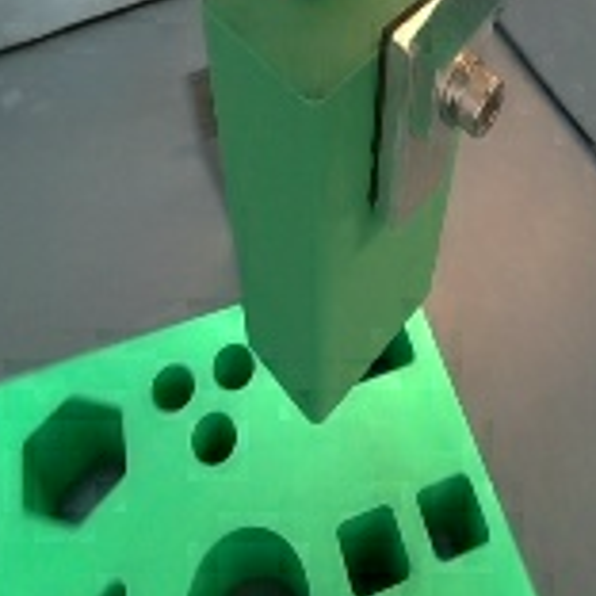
(1) the spot at pixel (559, 177) further than 0.8 meters from cam
Reply YES or NO.
Solution: NO
(2) Report the depth value at the spot at pixel (158, 334).
Solution: 0.324 meters
(3) The spot at pixel (353, 43) is how far from the camera?
Solution: 0.121 meters
(4) Give me the depth of the spot at pixel (63, 265).
Solution: 0.413 meters
(5) Estimate the camera's range to the spot at pixel (43, 242).
Solution: 0.424 meters
(6) What's the straight distance from the spot at pixel (89, 487) over to the spot at pixel (154, 452)?
Solution: 0.068 meters
(7) Camera-wise, the spot at pixel (89, 487) or the spot at pixel (154, 452), which is closer?
Solution: the spot at pixel (154, 452)
(8) Kindly provide the distance between the spot at pixel (353, 43) and the spot at pixel (43, 242).
Solution: 0.357 meters
